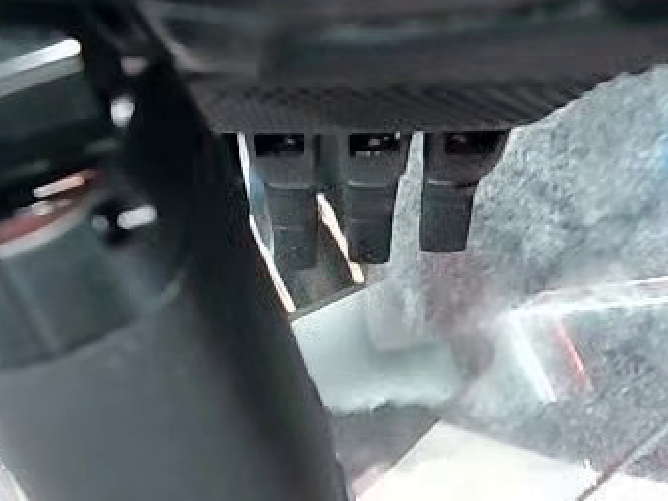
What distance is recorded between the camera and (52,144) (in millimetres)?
62

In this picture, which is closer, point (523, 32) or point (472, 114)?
point (523, 32)

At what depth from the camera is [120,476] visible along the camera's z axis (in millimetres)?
76

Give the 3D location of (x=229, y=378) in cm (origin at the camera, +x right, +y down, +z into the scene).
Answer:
(-1.4, 1.7, 7.7)

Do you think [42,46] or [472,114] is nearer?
[42,46]

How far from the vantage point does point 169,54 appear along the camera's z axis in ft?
0.215

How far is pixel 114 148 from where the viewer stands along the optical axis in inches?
2.46

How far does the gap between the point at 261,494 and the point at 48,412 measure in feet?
0.105

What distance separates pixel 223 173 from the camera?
0.248 feet

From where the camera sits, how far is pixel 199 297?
2.81 inches

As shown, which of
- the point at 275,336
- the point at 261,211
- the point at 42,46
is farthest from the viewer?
the point at 261,211

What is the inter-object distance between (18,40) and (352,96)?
0.040m

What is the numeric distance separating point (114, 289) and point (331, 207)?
12.0 cm

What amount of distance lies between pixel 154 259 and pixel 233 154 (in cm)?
6.4

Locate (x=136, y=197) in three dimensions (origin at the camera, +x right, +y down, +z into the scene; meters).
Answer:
(-0.021, -0.006, 0.064)

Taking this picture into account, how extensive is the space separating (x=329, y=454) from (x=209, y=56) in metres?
0.066

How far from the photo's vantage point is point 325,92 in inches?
3.12

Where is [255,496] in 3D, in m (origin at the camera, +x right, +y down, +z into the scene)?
(-0.011, 0.035, 0.084)

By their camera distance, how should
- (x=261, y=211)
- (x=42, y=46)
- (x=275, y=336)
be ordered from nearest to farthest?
(x=42, y=46) < (x=275, y=336) < (x=261, y=211)

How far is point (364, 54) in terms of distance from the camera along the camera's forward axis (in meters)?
0.063

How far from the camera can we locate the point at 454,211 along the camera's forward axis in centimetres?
15.3

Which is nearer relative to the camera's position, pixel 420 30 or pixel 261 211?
pixel 420 30
